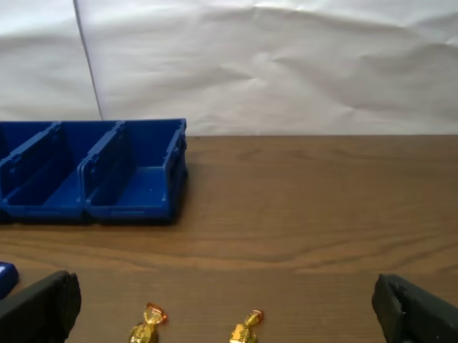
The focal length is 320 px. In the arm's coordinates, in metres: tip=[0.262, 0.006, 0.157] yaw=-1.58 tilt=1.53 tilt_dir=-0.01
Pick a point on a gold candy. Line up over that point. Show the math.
Gold candy: at (144, 335)
Going straight down, the gripper lands: below the picture
Gap right in the picture ≈ -0.075 m
Gap up in the picture ≈ 0.081 m
Picture right, in the arm's axes = (cos(yaw), sin(yaw)) = (cos(-1.58), sin(-1.58)) = (-0.009, -1.000)
Picture up, in the arm's axes = (-sin(yaw), cos(yaw)) = (1.000, -0.009)
Move = gap right · picture right + gap up · picture up = -0.075 · (-0.009, -1.000) + 0.081 · (1.000, -0.009) = (0.082, 0.074) m
New position = tip + move = (0.262, 0.006) + (0.082, 0.074) = (0.344, 0.080) m
Distance to move = √(0.082² + 0.074²) = 0.110 m
Lined up to begin with (within 0.02 m)? 0.110 ≥ 0.02, so no
